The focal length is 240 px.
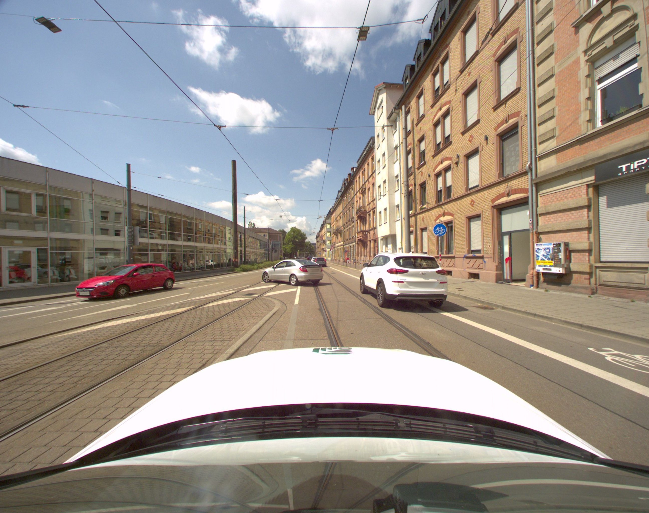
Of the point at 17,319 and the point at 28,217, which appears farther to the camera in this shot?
the point at 28,217

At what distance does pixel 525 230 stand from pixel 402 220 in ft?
39.0

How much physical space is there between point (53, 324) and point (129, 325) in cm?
233

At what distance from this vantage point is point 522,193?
9672 millimetres

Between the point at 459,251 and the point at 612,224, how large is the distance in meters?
6.71

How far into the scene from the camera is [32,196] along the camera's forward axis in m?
14.0

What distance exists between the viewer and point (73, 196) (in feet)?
55.0

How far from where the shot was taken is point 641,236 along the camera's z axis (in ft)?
21.3

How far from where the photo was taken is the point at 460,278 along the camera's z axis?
44.2 ft

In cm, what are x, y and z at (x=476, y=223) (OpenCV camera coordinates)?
(763, -160, 1252)

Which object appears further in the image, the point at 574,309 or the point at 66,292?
the point at 66,292

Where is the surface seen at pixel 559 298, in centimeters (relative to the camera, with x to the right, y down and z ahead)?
(681, 127, 718)

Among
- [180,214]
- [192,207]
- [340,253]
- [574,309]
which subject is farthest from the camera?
[340,253]

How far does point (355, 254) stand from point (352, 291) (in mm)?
31665

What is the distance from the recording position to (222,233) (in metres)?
36.7

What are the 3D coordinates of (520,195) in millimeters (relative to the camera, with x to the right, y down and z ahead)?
(7698, -2382, 9772)

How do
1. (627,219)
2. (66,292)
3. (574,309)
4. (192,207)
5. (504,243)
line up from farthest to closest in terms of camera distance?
(192,207) > (66,292) > (504,243) > (627,219) > (574,309)

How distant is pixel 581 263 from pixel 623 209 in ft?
5.69

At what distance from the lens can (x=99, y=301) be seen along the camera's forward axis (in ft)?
33.2

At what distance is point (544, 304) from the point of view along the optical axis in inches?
262

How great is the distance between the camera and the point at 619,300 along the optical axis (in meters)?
6.41

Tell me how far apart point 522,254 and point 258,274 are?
1905 cm

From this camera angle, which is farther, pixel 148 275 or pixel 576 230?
pixel 148 275
